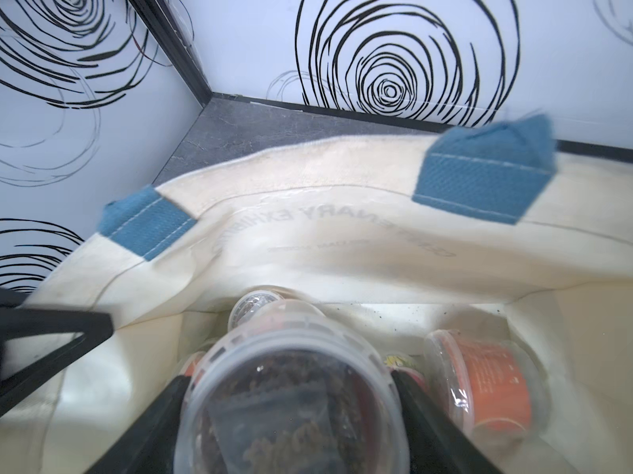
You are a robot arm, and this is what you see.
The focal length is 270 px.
> Next: pixel [18, 196] or pixel [136, 63], which is closer to the camera?
Pixel [18, 196]
> Tell me the distance between the camera and pixel [222, 265]. Measure in centimeters.
Roughly 20.9 centimeters
> Of pixel [576, 125] and pixel [251, 133], which one is farther from the camera?
Pixel [251, 133]
> Need the closer of pixel [414, 15] and pixel [362, 103] to the camera.
Pixel [414, 15]
> Taking depth into account, what's the distance between pixel [362, 103] and pixel [414, 15] (centimeters)?
Roughly 13.8 centimeters
> Say how far pixel [18, 196] is from pixel [576, 125]. Measure in centimeters.
Roughly 80.9 centimeters
